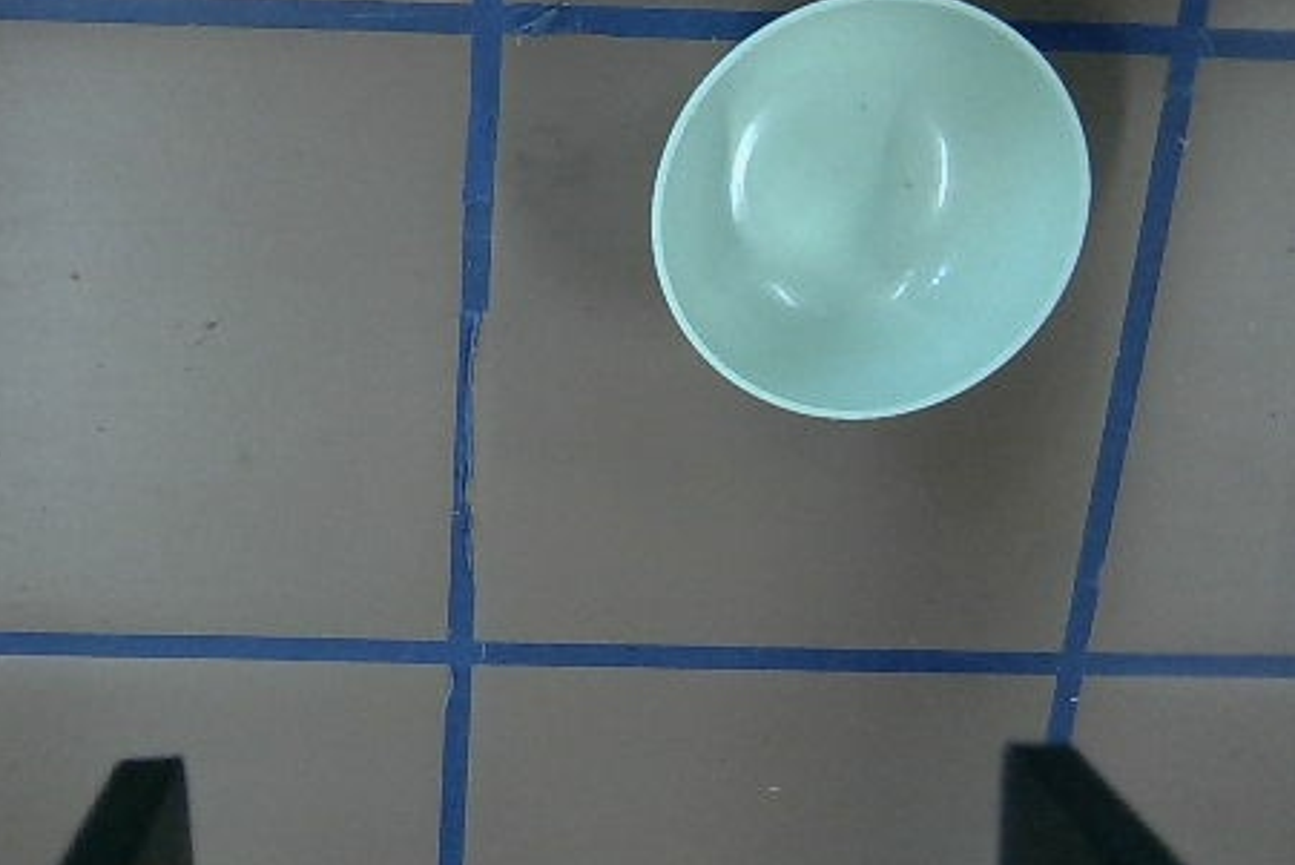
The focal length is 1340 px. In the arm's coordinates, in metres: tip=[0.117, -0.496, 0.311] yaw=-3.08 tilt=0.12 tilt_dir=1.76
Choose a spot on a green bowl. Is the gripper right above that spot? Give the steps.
Green bowl: at (868, 225)
Where the gripper would land: (508, 261)
Gap right in the picture ≈ 0.125 m
Gap up in the picture ≈ 0.010 m
Picture right, in the arm's axes = (cos(yaw), sin(yaw)) = (cos(-3.08), sin(-3.08)) = (-0.998, -0.062)
Picture up, in the arm's axes = (-sin(yaw), cos(yaw)) = (0.062, -0.998)
Move = gap right × picture right + gap up × picture up = 0.125 × (-0.998, -0.062) + 0.010 × (0.062, -0.998) = (-0.124, -0.018) m
Target = tip + move = (0.117, -0.496) + (-0.124, -0.018) = (-0.007, -0.514) m
Length of the move = √((-0.124)² + (-0.018)²) = 0.125 m
Lined up (within 0.02 m)? 0.125 ≥ 0.02, so no
